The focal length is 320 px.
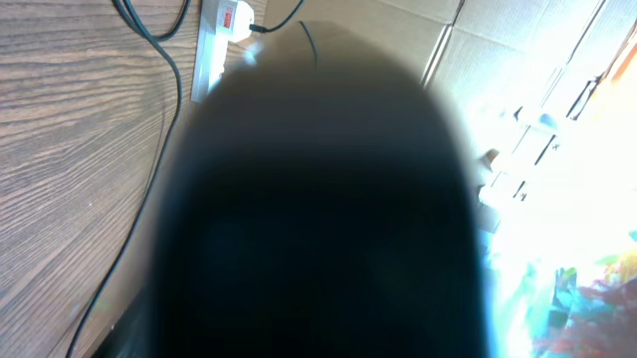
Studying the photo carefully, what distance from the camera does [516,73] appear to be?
82.9cm

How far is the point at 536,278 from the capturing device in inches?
43.29

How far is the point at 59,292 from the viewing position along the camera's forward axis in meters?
0.293

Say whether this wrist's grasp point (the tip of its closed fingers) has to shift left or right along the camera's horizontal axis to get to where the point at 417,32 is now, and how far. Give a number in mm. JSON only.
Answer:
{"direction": "right", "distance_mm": 245}

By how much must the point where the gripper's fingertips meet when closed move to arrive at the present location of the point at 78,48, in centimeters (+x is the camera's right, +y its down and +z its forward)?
(-17.4, -12.9, 13.7)

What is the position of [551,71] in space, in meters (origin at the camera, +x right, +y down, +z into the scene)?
(0.596, -0.280, 0.821)

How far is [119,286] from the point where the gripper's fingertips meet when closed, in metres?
0.418

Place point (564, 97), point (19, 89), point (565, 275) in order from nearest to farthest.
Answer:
1. point (19, 89)
2. point (564, 97)
3. point (565, 275)

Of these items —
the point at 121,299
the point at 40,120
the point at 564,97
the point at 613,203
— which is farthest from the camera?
the point at 613,203

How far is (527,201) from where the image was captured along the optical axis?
97.9 cm

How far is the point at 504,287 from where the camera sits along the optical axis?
1122 millimetres

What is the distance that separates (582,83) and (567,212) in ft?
1.293

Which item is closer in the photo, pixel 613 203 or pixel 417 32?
pixel 417 32

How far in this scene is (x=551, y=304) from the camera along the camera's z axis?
3.749 feet

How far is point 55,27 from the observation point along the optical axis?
0.685 ft

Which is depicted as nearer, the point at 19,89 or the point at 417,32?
the point at 19,89

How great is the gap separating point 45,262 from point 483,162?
980mm

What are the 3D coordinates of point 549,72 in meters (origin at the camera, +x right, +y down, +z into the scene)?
(0.592, -0.278, 0.823)

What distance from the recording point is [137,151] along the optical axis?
0.360 metres

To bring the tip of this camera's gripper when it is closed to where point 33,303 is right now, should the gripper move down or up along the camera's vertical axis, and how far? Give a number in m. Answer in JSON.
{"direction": "down", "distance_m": 0.068}

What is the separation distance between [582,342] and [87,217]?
1.625m

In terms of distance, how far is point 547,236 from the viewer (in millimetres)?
1028

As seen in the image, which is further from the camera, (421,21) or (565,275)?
(565,275)

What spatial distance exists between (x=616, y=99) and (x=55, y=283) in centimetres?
119.0

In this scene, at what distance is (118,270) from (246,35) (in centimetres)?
34.9

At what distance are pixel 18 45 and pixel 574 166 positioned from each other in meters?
1.172

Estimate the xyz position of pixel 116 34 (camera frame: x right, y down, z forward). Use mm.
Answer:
(-170, -122, 269)
